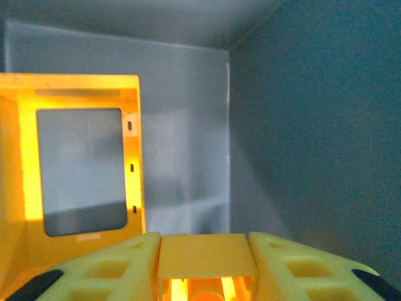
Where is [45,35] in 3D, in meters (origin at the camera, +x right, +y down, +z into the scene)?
(-0.085, -0.064, 0.132)

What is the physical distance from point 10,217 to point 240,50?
15.3 cm

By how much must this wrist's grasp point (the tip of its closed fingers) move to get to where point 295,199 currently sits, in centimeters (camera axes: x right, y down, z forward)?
(4.1, -1.4, 1.6)

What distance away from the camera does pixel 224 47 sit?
0.160 metres

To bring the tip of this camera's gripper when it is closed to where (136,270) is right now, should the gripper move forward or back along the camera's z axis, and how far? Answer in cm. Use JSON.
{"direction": "back", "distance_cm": 3.0}

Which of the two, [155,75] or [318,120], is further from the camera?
[155,75]

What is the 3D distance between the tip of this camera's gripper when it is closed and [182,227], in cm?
6.7

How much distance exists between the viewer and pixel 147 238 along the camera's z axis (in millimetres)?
82

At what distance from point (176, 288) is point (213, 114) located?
0.113 meters

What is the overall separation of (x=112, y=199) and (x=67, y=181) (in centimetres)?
2.7

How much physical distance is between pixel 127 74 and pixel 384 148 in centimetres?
13.1

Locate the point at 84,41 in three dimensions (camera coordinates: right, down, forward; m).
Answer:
(-0.066, -0.063, 0.138)

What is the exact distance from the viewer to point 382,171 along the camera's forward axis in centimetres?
7.3

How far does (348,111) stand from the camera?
0.083 meters

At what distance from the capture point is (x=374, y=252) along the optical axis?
0.076 m

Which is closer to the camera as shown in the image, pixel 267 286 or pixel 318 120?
pixel 267 286

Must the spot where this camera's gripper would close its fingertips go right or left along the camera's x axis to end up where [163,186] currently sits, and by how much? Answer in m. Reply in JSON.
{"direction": "left", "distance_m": 0.025}

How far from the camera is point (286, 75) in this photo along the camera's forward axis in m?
0.114

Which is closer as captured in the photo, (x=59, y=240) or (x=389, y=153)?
(x=389, y=153)

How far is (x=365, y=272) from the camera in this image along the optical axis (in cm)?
6.1

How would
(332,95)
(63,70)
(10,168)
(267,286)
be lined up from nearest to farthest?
(267,286), (332,95), (10,168), (63,70)

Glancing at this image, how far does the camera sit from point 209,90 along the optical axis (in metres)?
0.164

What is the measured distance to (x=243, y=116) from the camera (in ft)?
0.496

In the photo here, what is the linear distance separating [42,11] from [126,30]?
1.57 inches

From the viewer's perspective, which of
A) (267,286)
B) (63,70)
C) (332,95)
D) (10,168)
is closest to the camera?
(267,286)

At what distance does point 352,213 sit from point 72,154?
0.136 metres

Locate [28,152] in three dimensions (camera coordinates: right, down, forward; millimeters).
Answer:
(-91, -1, 128)
